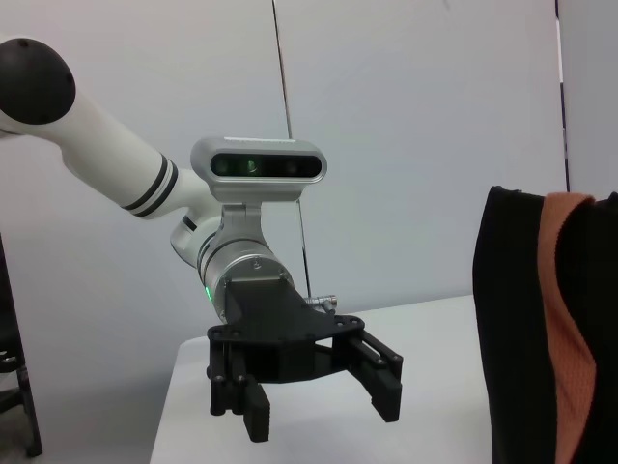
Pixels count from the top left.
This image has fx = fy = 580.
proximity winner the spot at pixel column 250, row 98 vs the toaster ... no toaster in view
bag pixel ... column 512, row 330
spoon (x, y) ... no spoon visible
